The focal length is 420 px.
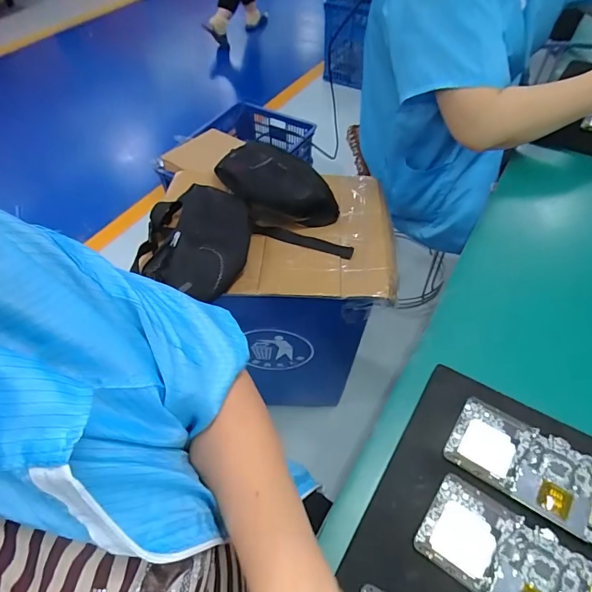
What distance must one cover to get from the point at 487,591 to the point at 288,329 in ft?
1.87

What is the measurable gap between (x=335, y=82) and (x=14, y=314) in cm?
238.5

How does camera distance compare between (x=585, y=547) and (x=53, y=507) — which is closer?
(x=53, y=507)

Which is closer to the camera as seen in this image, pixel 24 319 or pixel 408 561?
pixel 24 319

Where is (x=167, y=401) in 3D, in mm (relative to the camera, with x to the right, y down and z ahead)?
(-89, 73, 288)

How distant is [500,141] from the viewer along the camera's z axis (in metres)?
0.65

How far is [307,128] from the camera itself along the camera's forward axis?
1.77 m

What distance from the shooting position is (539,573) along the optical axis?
1.060ft

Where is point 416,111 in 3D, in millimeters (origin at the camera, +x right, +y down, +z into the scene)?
(223, -342, 769)

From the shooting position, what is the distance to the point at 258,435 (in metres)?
0.34

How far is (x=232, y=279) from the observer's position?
721 millimetres

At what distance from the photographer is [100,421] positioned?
0.24 m

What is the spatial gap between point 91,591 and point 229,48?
2788mm

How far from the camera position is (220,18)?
223.0 centimetres

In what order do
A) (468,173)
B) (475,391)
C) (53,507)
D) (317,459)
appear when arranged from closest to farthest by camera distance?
1. (53,507)
2. (475,391)
3. (468,173)
4. (317,459)

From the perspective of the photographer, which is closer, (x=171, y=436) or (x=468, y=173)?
(x=171, y=436)

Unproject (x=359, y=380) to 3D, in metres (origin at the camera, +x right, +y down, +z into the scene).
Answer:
(0.197, 0.260, 1.281)

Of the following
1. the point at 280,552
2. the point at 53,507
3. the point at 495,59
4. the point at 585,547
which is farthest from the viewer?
the point at 495,59

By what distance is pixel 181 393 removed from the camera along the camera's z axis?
0.962ft

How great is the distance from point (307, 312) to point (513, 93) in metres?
0.47

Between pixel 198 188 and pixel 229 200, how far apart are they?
7.4 cm

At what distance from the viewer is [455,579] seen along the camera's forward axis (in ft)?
1.06

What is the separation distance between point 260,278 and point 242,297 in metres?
0.05
